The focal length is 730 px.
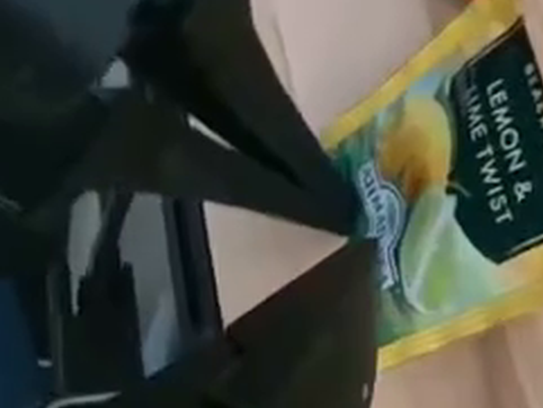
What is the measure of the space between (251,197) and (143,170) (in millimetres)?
27

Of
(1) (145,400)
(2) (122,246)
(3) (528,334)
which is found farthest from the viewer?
(2) (122,246)

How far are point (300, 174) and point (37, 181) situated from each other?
0.187ft

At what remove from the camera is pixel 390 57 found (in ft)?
0.626

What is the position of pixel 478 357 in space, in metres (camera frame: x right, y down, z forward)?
(0.045, 0.034, 0.158)

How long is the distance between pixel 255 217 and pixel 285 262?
0.020 metres

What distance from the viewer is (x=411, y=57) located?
0.604ft

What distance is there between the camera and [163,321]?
24.2 cm

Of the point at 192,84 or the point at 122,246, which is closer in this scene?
the point at 192,84

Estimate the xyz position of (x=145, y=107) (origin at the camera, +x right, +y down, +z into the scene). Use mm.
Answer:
(-23, -19, 151)

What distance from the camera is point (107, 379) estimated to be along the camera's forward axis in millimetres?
214

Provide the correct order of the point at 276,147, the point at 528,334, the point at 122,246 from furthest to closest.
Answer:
the point at 122,246 > the point at 276,147 > the point at 528,334

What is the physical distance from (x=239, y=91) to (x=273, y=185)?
0.93 inches

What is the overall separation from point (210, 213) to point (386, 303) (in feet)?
0.283

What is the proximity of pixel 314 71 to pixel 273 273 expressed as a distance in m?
0.060

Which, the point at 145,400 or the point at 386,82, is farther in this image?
the point at 386,82

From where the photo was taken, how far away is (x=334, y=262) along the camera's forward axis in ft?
0.318

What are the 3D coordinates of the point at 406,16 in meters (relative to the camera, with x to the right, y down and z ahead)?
(0.035, -0.049, 0.188)

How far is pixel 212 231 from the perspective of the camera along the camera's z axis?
245mm

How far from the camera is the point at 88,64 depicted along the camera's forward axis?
9.3cm

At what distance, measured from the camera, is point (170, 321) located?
0.801 feet

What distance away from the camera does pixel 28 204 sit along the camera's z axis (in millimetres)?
146

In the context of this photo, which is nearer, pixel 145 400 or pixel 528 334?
pixel 145 400
